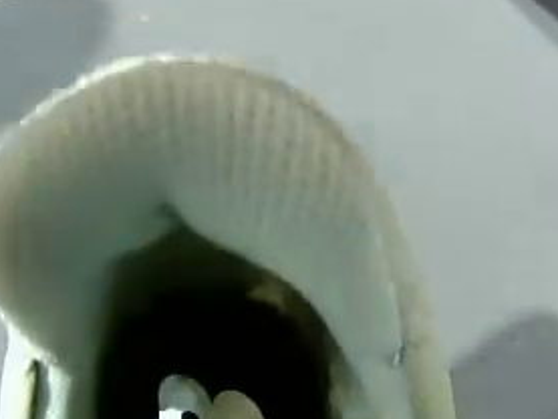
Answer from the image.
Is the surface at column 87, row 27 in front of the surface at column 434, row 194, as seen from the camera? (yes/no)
No
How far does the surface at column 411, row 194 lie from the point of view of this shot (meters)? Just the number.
0.169
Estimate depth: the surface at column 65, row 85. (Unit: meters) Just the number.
0.188
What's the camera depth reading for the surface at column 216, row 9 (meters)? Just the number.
0.216
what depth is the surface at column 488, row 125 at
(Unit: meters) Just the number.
0.192
